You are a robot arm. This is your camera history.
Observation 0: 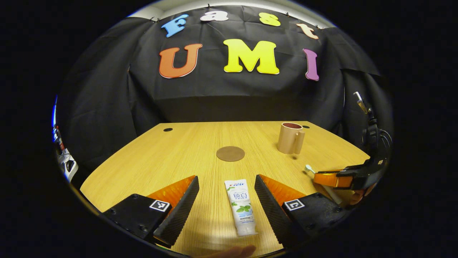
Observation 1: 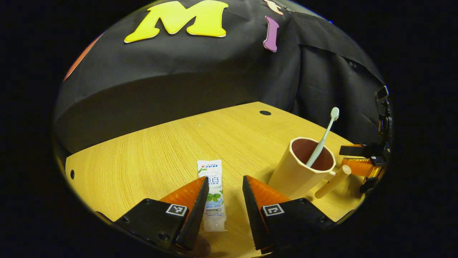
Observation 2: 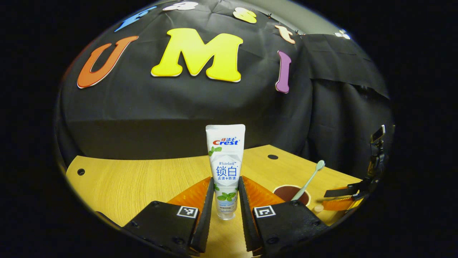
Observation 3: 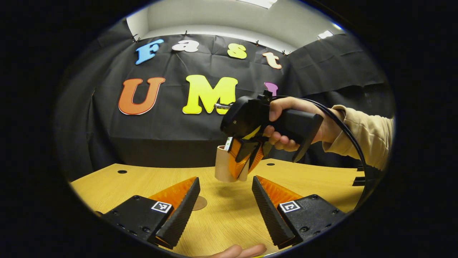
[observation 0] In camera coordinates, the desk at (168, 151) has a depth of 0.352 m.
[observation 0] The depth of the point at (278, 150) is 0.362 m.
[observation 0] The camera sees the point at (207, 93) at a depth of 0.604 m.
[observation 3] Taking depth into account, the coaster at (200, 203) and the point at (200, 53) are 0.977 m apart.
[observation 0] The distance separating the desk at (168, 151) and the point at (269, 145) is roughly 0.363 m.
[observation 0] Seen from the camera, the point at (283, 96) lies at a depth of 0.628 m.
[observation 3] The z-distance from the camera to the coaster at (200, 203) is 0.236 m.
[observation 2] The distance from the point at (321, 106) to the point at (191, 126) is 0.854 m.
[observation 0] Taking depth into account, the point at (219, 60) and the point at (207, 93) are 0.245 m apart.
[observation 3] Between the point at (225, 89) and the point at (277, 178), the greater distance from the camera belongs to the point at (225, 89).
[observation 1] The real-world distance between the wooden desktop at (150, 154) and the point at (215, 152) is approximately 0.161 m.
